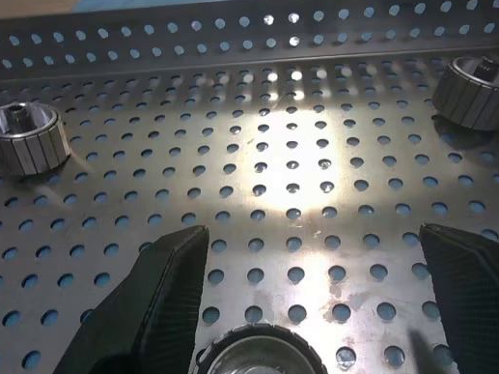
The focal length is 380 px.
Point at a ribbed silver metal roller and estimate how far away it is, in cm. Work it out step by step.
Position in the image: (23, 134)
Edges: (13, 104), (34, 174)
Size in pixels = sqrt((34 - 13)^2 + (174 - 104)^2) = 73 px
Real size: about 3.5 cm
Distance = focal length * real size / size in pixels = 380 * 3.5 / 73 = 18.2 cm
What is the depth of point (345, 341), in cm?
11.9
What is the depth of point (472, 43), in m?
0.227
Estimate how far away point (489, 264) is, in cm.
7.4
